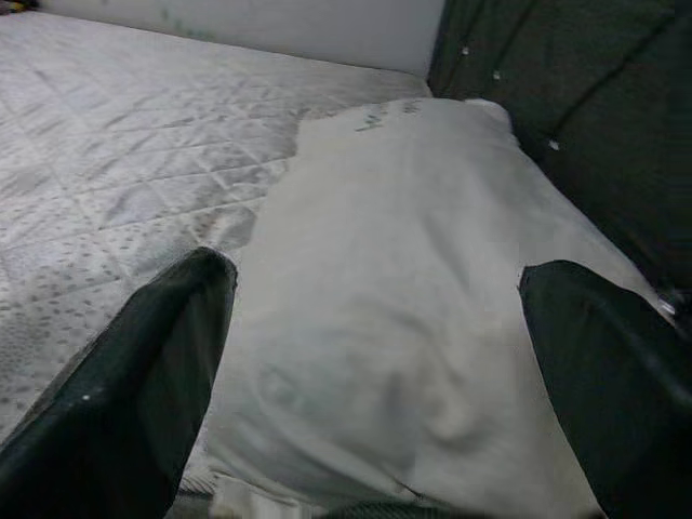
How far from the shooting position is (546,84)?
54.4cm

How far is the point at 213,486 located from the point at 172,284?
1.001 feet

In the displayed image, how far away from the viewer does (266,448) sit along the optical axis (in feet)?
0.975

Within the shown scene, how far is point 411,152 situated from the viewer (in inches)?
16.89

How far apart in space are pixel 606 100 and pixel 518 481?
35.5 cm

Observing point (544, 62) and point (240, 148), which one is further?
point (240, 148)

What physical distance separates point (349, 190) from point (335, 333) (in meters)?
0.153

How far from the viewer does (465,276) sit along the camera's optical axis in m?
0.287

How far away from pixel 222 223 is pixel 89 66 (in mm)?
741

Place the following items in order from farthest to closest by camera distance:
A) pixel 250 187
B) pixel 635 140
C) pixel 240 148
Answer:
pixel 240 148 → pixel 250 187 → pixel 635 140

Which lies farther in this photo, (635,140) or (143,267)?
(143,267)

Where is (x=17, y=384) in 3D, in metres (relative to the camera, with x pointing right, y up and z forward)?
(-0.275, -0.108, 0.368)

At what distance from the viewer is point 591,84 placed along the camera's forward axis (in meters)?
0.442

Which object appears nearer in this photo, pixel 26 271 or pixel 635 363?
pixel 635 363

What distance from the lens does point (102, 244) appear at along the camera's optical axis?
0.528 metres

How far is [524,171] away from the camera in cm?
44.3

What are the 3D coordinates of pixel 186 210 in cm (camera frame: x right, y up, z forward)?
(-22.3, 6.2, 61.4)

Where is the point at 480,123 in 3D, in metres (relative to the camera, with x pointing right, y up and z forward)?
(0.164, 0.160, 0.535)

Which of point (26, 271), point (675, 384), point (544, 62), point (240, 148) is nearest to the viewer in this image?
point (675, 384)

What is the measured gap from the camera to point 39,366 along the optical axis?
0.385m

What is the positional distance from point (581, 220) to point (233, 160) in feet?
1.865

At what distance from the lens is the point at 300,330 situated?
0.301 m

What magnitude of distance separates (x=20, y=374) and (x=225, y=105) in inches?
28.76
